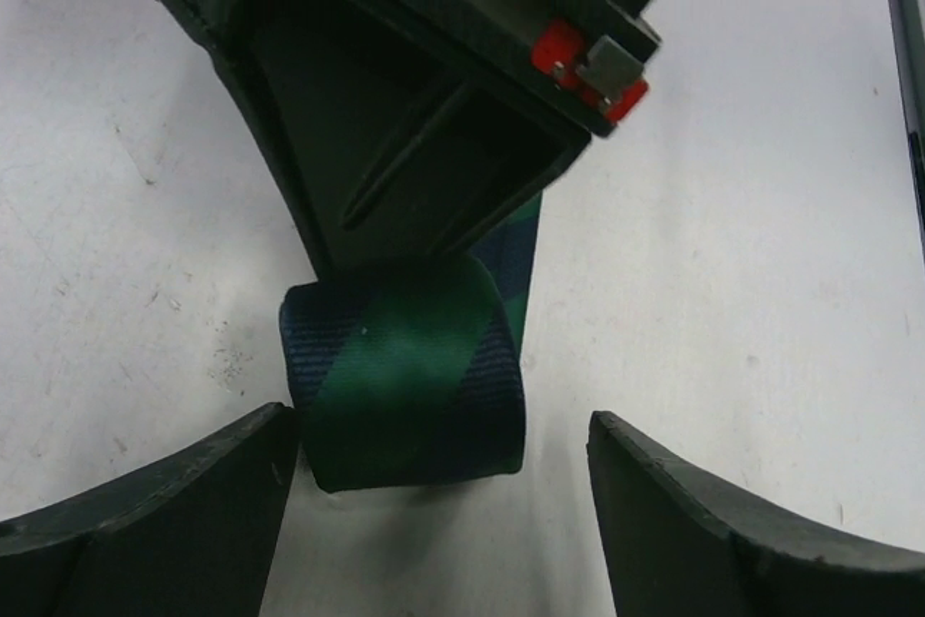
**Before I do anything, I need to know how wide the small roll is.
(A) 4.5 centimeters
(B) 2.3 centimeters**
A

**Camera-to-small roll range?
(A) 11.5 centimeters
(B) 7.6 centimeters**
A

